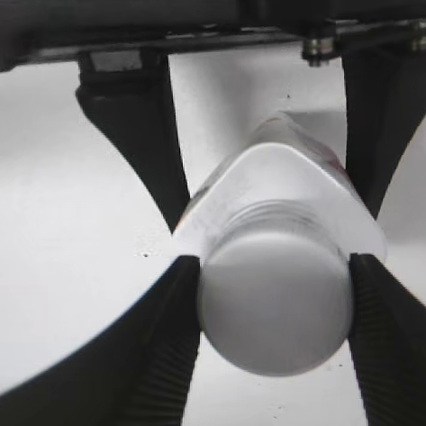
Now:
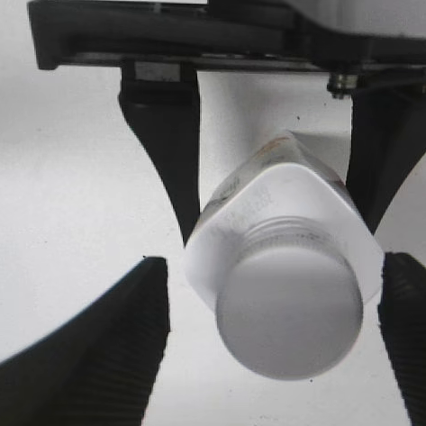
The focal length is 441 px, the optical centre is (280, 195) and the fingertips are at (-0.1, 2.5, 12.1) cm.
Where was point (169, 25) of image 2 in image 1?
[118, 8]
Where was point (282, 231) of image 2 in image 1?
[260, 216]
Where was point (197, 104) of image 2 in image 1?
[167, 90]
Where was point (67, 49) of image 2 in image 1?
[21, 48]
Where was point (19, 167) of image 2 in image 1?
[10, 178]
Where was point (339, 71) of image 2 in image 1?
[312, 36]
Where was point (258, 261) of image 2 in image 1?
[234, 252]
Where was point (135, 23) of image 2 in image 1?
[82, 8]
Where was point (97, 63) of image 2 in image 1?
[56, 59]
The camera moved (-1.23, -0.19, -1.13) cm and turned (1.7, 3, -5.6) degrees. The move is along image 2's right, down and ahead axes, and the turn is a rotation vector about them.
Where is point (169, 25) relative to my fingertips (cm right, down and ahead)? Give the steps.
Same point in image 1: (118, 8)
Lens distortion: small
Without the rotation = (118, 8) rotated by (-1.7, -3, 5.6) degrees = (112, 4)
Disparity in x = 112 - 169 = -57 px
Pixels from centre = 112 - 280 = -168 px
Depth = (focal length * move right - pixels from centre * move ahead) / disparity = (441 * (-1.23) - (-168) * (-1.13)) / (-57) = (-542.43 - 189.84) / (-57) = -732.27 / (-57) = 12.8 cm
Right of the camera = (x - centre x) * depth / focal length = (169 - 280) * 12.8 / 441 = -3.2 cm
Down from the camera = (y - centre y) * depth / focal length = (25 - 195) * 12.8 / 441 = -4.9 cm
From the fingertips = (right, down, depth) - fingertips = (-3.2, -4.9, 12.8) - (-0.1, 2.5, 12.1) = (-3.1, -7.4, 0.7) cm
Would closing now pinch that exact spot? no
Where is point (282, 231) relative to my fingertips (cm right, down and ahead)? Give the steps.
Same point in image 1: (260, 216)
Lens distortion: small
Without the rotation = (260, 216) rotated by (-1.7, -3, 5.6) degrees = (234, 226)
Disparity in x = 234 - 282 = -48 px
Pixels from centre = 234 - 280 = -46 px
Depth = (focal length * move right - pixels from centre * move ahead) / disparity = (441 * (-1.23) - (-46) * (-1.13)) / (-48) = (-542.43 - 51.98) / (-48) = -594.41 / (-48) = 12.4 cm
Right of the camera = (x - centre x) * depth / focal length = (282 - 280) * 12.4 / 441 = 0.1 cm
Down from the camera = (y - centre y) * depth / focal length = (231 - 195) * 12.4 / 441 = 1.0 cm
From the fingertips = (right, down, depth) - fingertips = (0.1, 1.0, 12.4) - (-0.1, 2.5, 12.1) = (0.2, -1.5, 0.3) cm
Would closing now pinch that exact spot? maybe
